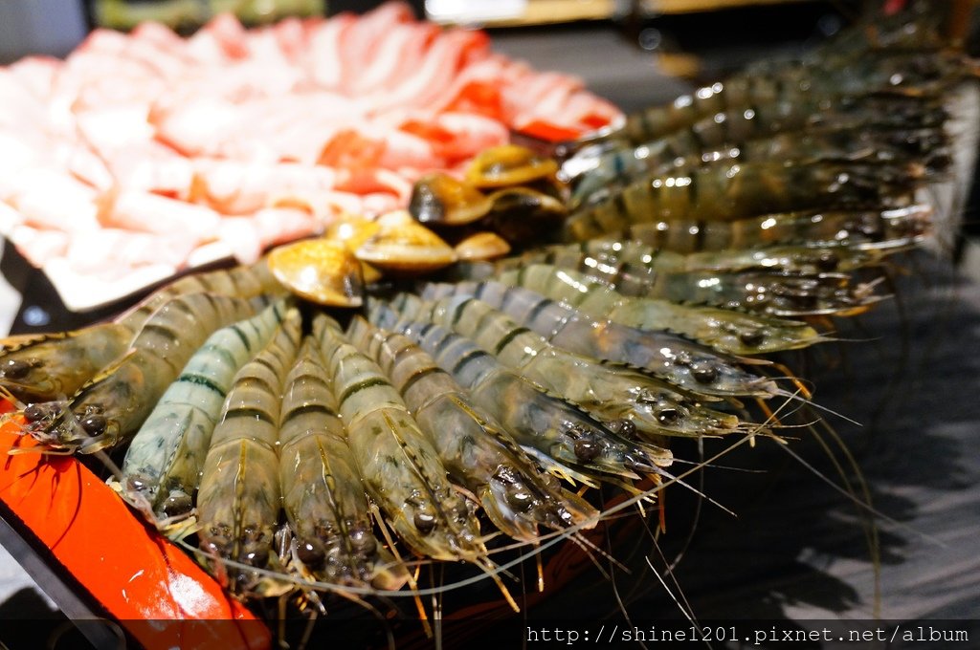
### Along whichever side is longest, how long is the clam at pixel (405, 246) in mm?
38 mm

### Report the point-to-point distance between the green striped shrimp shell at pixel (572, 370) and the clam at pixel (405, 246). (Unit: mm)
97 mm

### Does a 40 mm opening suffice to grasp the striped shrimp at pixel (732, 277) across its width? Yes or no?
yes

### Estimate the true distance between the shrimp shell at pixel (615, 340) and the striped shrimp at pixel (732, 277). (Unit: mm)
63 mm

